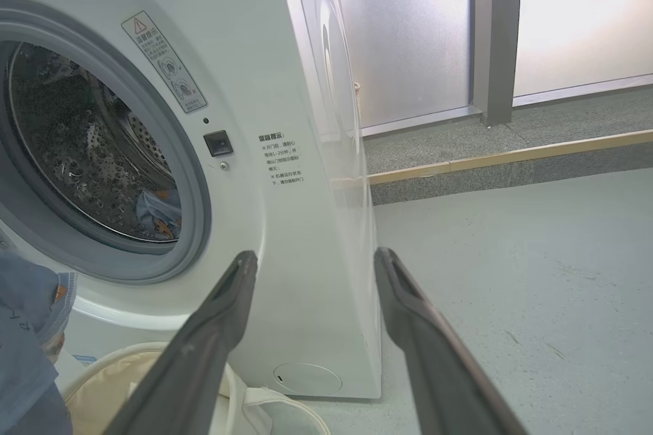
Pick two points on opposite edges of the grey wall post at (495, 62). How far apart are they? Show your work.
Actual size ≈ 13.9 cm
Edges: (473, 62), (515, 62)
Size in pixels = 515 - 473 = 42 px
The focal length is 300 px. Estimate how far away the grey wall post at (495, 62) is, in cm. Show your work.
Depth = focal length * actual size / size in pixels = 300 * 13.9 / 42 = 99.3 cm
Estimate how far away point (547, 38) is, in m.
0.979
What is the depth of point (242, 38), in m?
0.211
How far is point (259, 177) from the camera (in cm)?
27.4
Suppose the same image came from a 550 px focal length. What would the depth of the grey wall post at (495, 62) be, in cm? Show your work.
Depth = focal length * actual size / size in pixels = 550 * 13.9 / 42 = 182.0 cm
